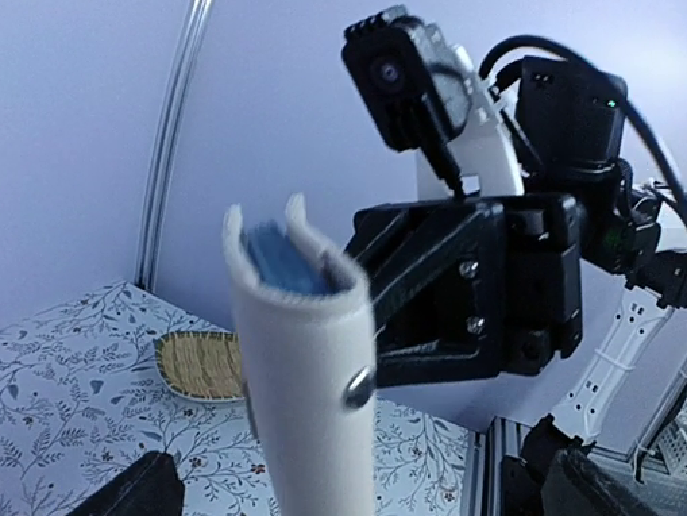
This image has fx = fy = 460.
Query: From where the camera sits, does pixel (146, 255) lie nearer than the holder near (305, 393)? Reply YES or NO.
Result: NO
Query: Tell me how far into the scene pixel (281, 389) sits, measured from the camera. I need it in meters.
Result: 0.066
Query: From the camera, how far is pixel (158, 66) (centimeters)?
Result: 72.3
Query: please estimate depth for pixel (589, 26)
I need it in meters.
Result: 0.570
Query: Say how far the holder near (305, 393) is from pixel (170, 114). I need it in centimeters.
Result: 83.8
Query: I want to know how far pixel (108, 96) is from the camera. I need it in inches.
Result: 25.2
